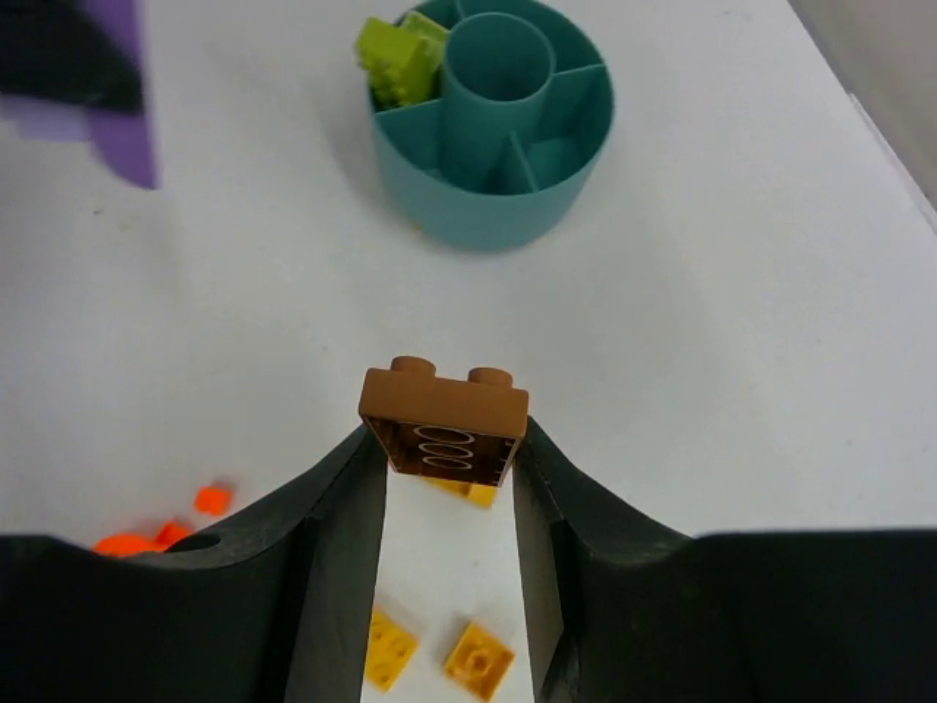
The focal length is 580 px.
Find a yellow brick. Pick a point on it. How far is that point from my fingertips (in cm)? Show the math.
Where the fingertips would meet: pixel (451, 430), depth ≈ 14.9 cm
Yellow brick: pixel (479, 659), depth ≈ 32.9 cm
Forward = object depth − fingertip depth = 32.9 − 14.9 = 18.0 cm
Right of the fingertips ≈ 1.0 cm
Down from the fingertips ≈ 15.5 cm
Straight-line distance = √(forward² + right² + down²) = √(18.0² + 1.0² + 15.5²) = 23.8 cm
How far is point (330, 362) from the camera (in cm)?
38.5
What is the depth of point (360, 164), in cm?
42.4
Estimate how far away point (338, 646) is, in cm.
9.1
